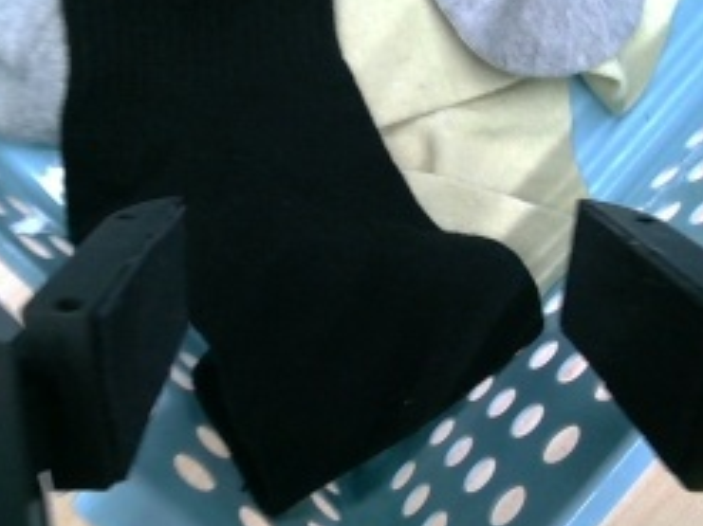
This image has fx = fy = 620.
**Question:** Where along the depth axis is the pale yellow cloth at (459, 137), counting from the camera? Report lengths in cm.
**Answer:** 17.9cm

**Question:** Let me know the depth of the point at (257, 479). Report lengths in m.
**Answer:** 0.128m

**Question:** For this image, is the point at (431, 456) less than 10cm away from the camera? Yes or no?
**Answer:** no

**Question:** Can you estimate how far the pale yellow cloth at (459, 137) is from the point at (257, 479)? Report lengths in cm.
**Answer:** 10.8cm

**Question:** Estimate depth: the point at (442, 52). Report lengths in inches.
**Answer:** 7.0in

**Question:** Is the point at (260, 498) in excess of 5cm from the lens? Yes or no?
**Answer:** yes

